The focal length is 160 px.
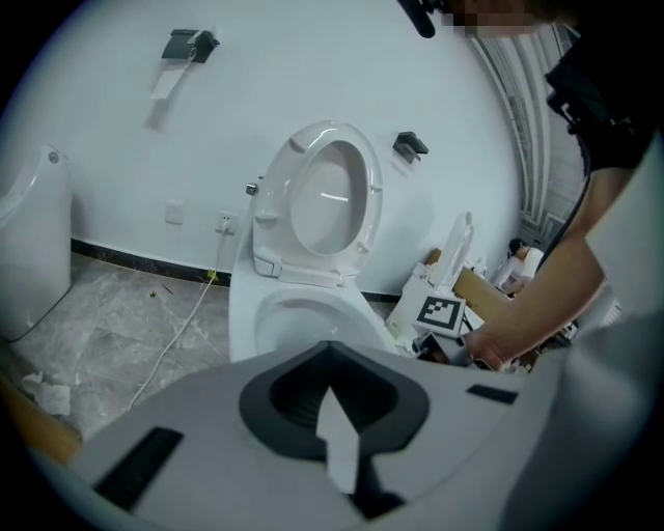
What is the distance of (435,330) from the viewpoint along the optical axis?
17.1 cm

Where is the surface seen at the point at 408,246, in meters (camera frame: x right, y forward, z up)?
(0.615, 1.160, 0.152)

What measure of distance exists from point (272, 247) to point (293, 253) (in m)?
0.054

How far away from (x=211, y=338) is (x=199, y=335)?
5.1 centimetres

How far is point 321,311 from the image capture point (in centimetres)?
48.7

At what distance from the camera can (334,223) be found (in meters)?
0.469

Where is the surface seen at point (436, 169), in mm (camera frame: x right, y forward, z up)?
(738, 870, 672)

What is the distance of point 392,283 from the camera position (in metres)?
1.341

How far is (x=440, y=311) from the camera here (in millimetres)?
187

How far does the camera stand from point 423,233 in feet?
3.780

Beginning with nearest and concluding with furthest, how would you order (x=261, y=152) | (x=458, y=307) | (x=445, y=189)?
(x=458, y=307) → (x=261, y=152) → (x=445, y=189)

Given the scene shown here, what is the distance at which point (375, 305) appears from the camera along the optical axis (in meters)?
1.323

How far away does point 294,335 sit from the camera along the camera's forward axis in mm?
471

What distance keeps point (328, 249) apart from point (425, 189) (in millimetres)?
957

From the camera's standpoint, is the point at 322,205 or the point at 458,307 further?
the point at 322,205

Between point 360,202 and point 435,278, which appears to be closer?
point 360,202

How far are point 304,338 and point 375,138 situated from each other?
0.963m

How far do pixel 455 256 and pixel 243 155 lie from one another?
4.070 ft

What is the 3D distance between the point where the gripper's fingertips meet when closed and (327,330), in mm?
415

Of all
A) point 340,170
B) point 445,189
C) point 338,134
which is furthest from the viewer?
point 445,189

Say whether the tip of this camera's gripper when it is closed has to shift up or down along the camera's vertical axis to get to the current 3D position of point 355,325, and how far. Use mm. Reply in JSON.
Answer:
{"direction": "down", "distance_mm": 118}

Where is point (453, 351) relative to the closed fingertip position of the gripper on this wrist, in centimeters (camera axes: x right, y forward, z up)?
(13.5, 3.0, -4.6)

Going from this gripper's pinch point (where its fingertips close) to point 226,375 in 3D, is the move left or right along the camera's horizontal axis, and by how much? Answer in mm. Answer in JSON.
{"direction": "left", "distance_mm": 58}

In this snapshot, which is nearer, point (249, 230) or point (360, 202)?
point (249, 230)

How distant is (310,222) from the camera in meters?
0.442

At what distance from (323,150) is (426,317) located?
0.447 metres

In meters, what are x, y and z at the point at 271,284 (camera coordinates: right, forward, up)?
(-0.143, 0.363, -0.047)
